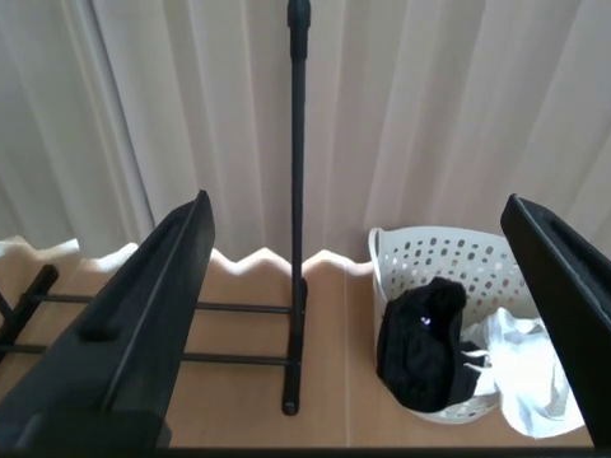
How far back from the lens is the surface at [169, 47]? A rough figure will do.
90 cm
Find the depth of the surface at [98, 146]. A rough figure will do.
109 cm
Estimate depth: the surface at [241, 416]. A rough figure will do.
97 cm
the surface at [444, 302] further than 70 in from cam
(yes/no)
No
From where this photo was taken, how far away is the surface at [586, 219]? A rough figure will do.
116 cm
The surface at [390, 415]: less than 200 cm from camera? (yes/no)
Yes
